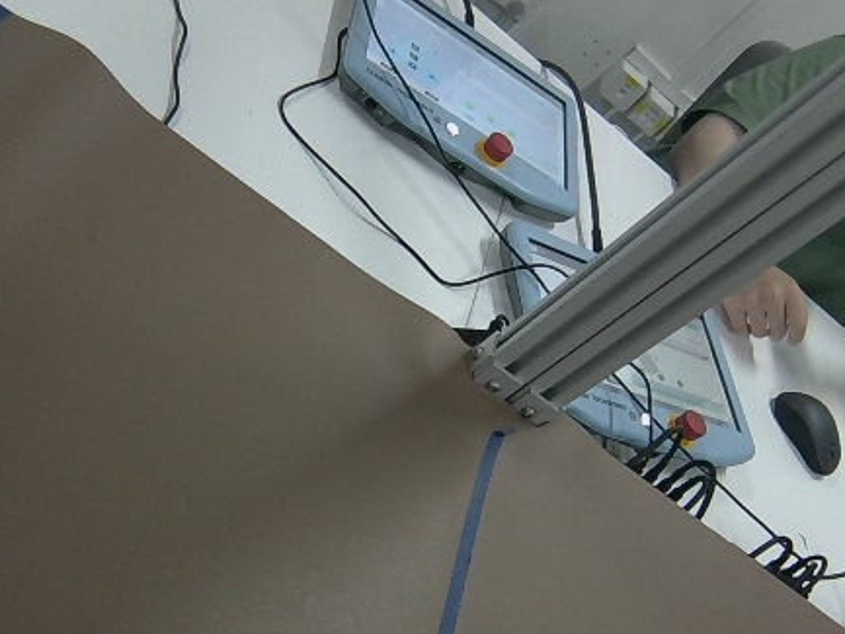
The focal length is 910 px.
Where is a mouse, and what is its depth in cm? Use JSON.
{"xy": [804, 418], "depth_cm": 106.0}
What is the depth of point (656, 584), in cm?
63.2
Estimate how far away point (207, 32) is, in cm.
81.3
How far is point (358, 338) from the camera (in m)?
0.577
